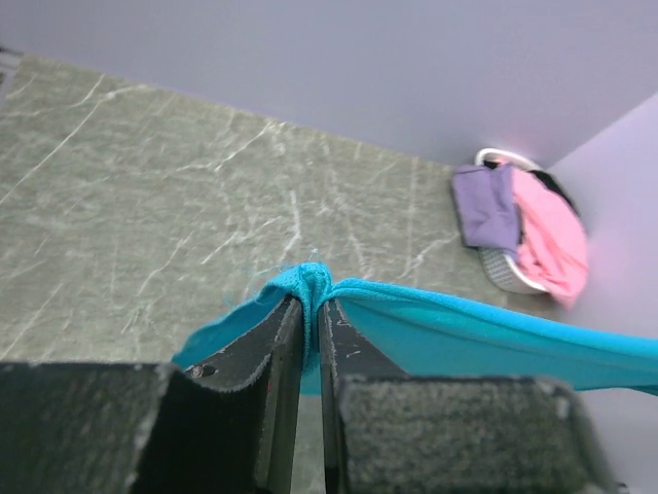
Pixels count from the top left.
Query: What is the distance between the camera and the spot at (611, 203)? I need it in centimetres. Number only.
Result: 87.4
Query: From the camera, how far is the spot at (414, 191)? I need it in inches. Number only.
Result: 35.4
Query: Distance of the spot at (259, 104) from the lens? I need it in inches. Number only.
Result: 31.1
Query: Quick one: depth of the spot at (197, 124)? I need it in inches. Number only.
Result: 28.8
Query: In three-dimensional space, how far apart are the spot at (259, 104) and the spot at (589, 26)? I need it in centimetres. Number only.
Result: 60.0
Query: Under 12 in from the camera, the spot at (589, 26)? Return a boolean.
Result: False
